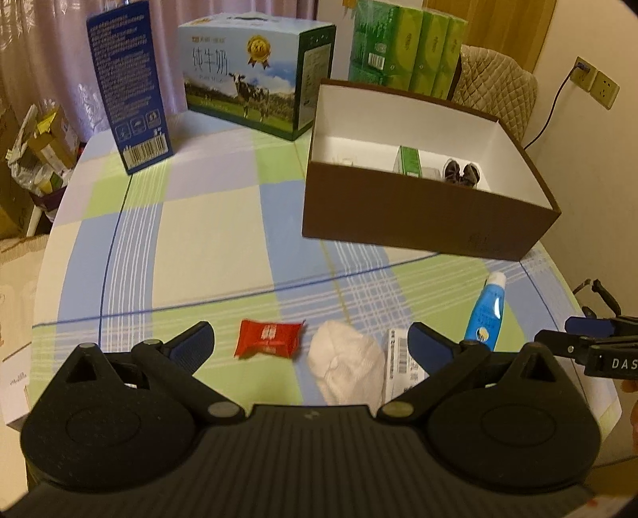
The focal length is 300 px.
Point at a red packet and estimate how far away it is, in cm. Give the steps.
Pixel: (268, 339)
Edge pixels: (268, 354), (270, 321)
Apparent size = √((270 - 268)² + (354 - 321)²) = 33 px
Physical size ≈ 3.2 cm
Depth = focal length × physical size / apparent size = 300 × 3.2 / 33 = 29.1 cm
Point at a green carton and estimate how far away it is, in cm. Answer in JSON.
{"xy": [411, 160], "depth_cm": 40.2}
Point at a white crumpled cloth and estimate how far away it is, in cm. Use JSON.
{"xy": [346, 367], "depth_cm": 22.7}
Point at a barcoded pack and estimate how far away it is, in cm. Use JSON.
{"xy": [401, 361], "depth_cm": 26.3}
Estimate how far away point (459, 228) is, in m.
0.336
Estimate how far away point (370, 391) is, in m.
0.230
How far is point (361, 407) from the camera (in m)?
0.061
